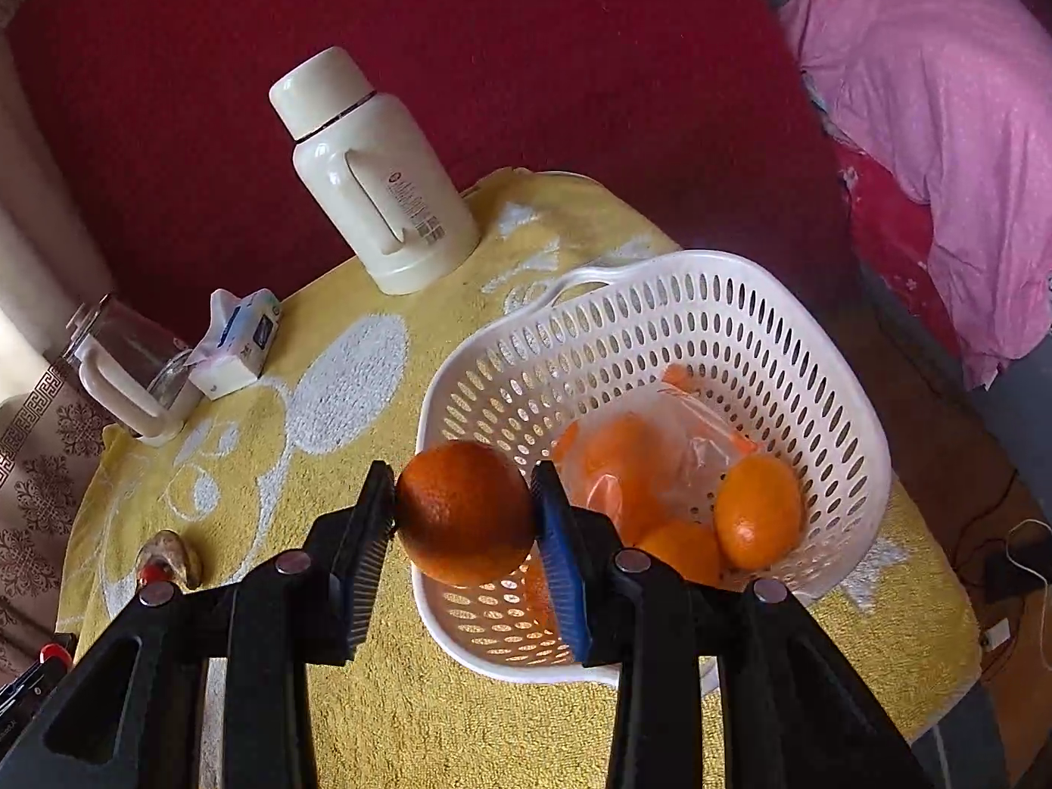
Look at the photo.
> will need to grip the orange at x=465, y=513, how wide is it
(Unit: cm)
Best guess: 3 cm.
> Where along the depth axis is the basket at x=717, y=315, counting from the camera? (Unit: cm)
Around 20 cm.
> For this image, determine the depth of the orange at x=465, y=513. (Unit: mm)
I'd say 100 mm.
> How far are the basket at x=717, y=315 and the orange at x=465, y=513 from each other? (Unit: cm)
It's about 17 cm.
